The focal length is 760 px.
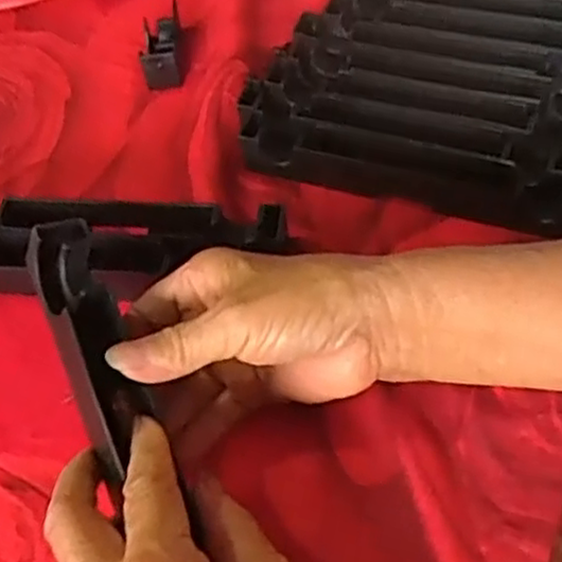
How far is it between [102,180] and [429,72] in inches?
8.37

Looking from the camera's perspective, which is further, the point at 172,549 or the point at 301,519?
the point at 301,519

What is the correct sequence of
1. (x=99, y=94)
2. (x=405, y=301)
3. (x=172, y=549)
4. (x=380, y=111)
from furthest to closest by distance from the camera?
(x=99, y=94) → (x=380, y=111) → (x=405, y=301) → (x=172, y=549)

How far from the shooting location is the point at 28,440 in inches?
14.75

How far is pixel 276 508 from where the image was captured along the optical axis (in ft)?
1.138

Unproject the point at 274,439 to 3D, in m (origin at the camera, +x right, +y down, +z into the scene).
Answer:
(-0.003, 0.074, 0.359)

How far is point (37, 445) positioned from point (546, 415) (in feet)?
0.793

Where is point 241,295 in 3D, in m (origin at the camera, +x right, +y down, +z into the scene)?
(-0.017, 0.006, 0.317)

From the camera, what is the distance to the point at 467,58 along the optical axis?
0.461m

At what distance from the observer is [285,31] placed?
1.735 feet

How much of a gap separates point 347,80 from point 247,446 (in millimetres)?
232

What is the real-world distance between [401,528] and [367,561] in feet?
0.065

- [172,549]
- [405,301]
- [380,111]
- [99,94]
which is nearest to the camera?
[172,549]

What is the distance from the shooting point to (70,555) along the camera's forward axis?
0.905 feet

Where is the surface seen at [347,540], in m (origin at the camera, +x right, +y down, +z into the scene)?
(0.029, 0.112, 0.333)

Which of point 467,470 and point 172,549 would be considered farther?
point 467,470

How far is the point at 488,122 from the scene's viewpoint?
428 millimetres

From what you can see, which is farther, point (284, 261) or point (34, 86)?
point (34, 86)

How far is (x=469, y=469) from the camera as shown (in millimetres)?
347

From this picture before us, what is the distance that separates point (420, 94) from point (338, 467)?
227 millimetres

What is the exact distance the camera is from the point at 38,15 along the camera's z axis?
0.561 meters

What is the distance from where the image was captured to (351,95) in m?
0.451

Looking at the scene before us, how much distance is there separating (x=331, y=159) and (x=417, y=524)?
0.199 metres
